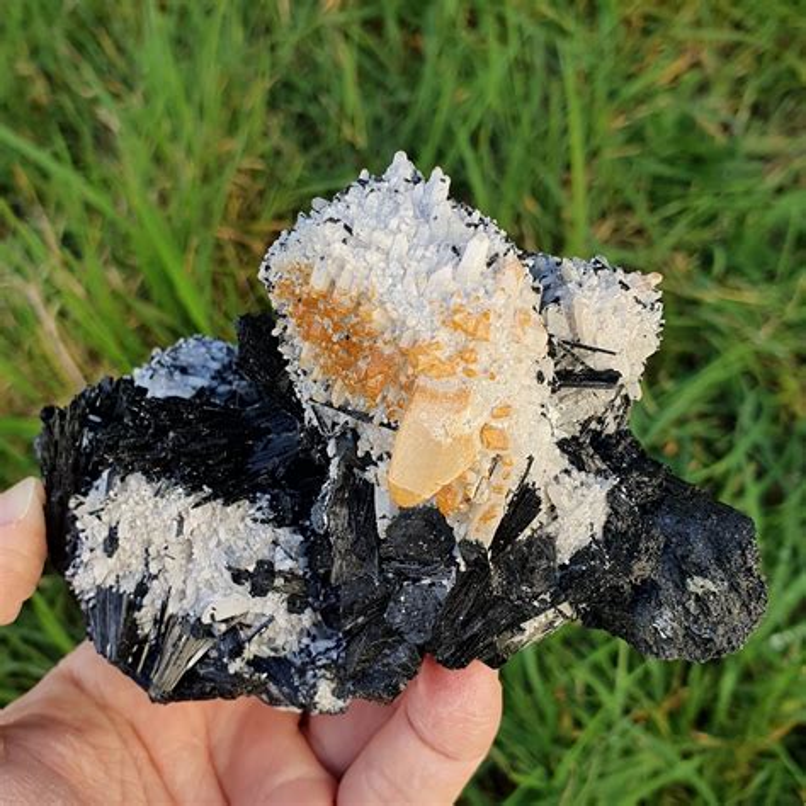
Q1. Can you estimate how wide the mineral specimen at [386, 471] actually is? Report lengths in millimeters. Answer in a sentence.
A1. My estimate is 118 mm.

